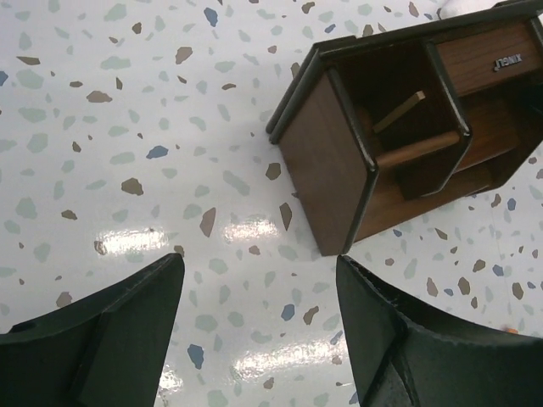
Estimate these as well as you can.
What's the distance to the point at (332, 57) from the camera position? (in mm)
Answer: 200 mm
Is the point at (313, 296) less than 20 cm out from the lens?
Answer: Nope
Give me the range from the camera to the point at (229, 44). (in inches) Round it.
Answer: 13 in
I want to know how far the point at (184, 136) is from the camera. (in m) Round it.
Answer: 0.31 m
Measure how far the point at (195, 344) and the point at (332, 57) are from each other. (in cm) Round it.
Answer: 25 cm
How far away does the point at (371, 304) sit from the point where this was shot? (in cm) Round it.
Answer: 10 cm
